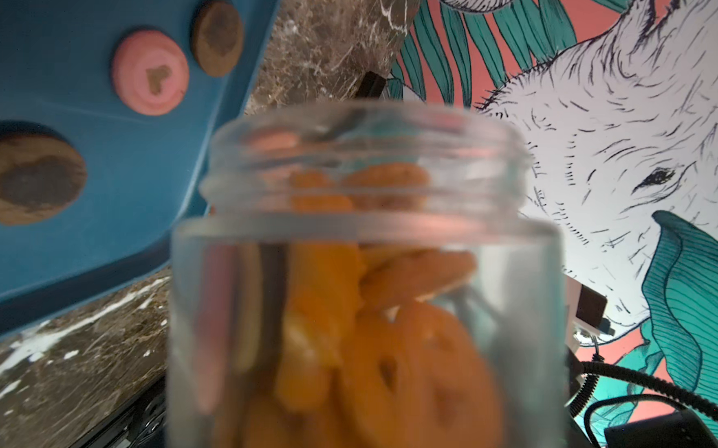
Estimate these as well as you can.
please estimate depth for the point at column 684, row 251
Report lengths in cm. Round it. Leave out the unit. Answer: 46
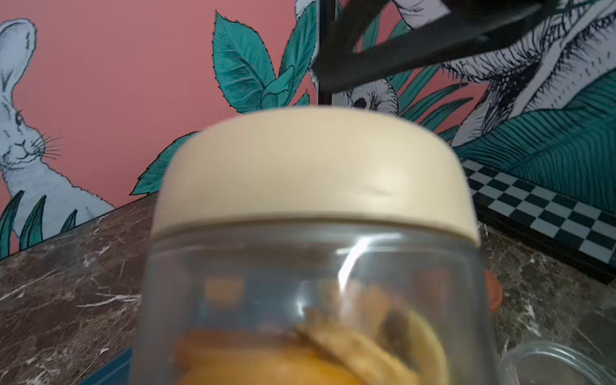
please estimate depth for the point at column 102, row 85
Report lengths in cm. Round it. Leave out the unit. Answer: 53
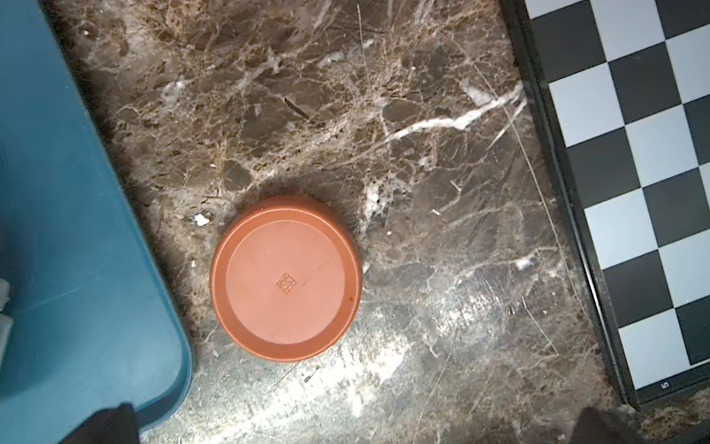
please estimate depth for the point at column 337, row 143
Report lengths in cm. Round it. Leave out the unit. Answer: 26
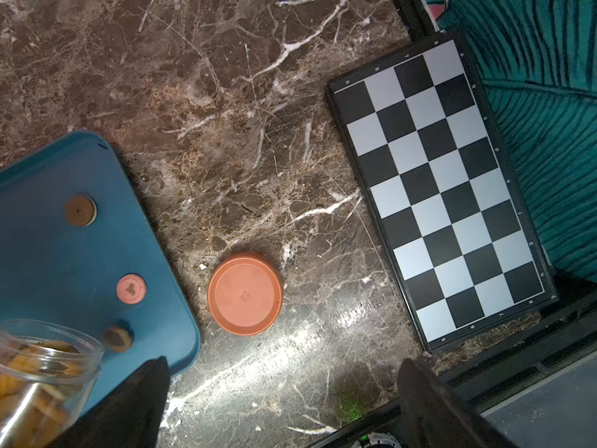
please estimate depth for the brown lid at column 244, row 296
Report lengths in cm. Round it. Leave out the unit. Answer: 26
